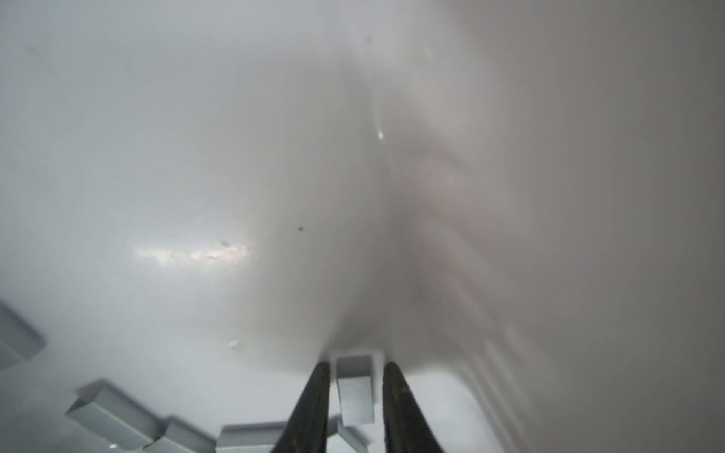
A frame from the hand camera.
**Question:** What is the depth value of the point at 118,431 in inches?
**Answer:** 3.6

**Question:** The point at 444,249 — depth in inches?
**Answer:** 2.9

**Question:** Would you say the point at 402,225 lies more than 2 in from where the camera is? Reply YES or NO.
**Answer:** YES

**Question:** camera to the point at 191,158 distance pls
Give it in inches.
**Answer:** 2.3

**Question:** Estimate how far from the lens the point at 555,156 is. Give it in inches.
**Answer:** 2.4

